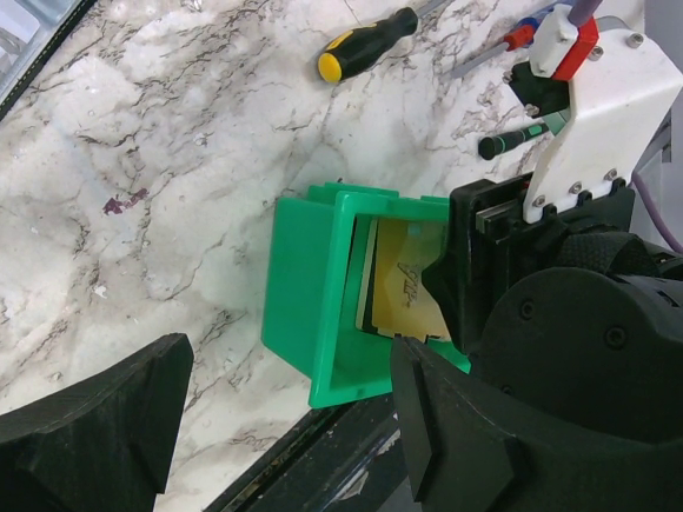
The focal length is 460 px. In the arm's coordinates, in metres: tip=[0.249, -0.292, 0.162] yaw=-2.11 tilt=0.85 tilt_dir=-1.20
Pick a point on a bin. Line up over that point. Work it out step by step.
Bin: at (306, 294)
Spot straight below the gripper: (152, 271)
Offset right in the image ≈ 0.074 m
Offset up in the image ≈ -0.015 m
Image right, in the arm's axes = (cos(yaw), sin(yaw)) = (cos(-2.11), sin(-2.11)) = (-0.513, -0.858)
Image up, in the arm's axes = (-sin(yaw), cos(yaw)) = (0.858, -0.513)
Move = offset right · image right + offset up · image up = 0.074 · (-0.513, -0.858) + (-0.015) · (0.858, -0.513) = (-0.051, -0.056) m
New position = tip + move = (0.249, -0.292) + (-0.051, -0.056) = (0.198, -0.348) m
Length of the move = √((-0.051)² + (-0.056)²) = 0.076 m
Lined up to begin with (within 0.02 m)? 0.076 ≥ 0.02, so no
